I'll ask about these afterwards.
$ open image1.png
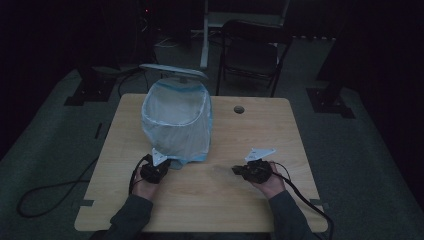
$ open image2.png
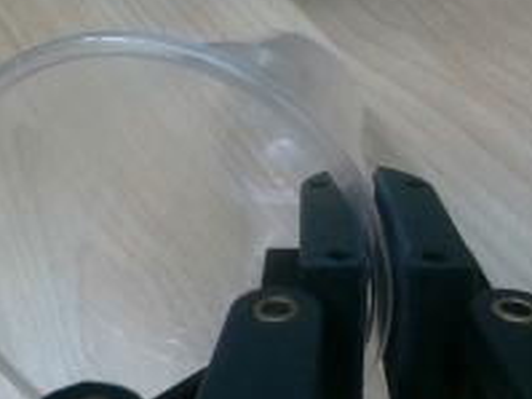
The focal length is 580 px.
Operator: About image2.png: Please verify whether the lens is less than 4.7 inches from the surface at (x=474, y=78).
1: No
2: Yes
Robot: 1
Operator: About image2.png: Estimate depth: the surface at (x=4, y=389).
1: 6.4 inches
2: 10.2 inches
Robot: 1
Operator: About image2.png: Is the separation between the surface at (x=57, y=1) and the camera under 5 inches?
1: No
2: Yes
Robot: 1
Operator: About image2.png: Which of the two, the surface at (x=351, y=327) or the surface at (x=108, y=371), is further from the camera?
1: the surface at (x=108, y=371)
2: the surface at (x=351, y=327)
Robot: 1
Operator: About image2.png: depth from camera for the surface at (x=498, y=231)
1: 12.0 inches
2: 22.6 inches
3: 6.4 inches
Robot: 3
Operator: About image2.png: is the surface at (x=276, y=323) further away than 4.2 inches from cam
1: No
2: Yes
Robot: 1
